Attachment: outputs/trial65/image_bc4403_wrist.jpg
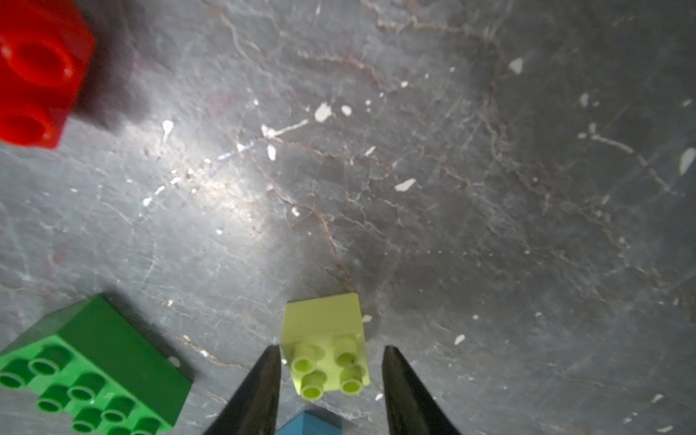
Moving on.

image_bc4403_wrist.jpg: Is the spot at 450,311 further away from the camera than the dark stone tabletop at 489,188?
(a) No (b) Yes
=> b
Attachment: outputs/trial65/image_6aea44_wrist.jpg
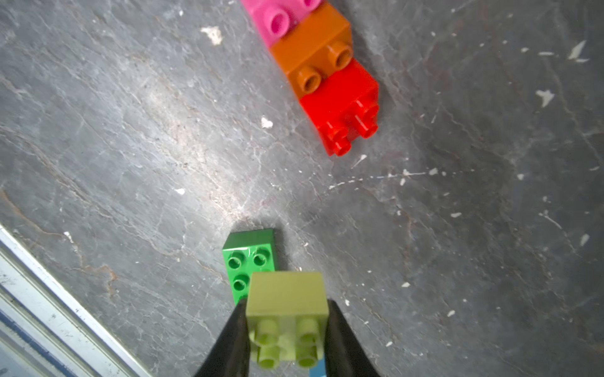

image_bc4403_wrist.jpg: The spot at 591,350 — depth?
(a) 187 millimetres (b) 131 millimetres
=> b
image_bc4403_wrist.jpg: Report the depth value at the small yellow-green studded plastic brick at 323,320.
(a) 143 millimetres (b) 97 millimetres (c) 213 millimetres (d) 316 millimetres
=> b
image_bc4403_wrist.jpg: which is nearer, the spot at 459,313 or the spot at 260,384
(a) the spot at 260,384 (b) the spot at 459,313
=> a
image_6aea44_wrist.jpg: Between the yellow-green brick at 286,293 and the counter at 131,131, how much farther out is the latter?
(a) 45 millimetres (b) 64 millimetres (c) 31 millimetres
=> a
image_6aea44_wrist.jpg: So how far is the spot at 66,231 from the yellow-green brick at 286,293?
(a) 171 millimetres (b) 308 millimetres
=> a
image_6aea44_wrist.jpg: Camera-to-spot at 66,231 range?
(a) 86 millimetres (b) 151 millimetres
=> b
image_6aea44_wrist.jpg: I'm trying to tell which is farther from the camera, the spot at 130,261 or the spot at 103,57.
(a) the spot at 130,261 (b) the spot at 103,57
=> a
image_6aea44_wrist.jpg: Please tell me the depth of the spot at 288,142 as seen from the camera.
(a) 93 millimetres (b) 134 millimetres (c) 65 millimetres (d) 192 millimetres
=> b
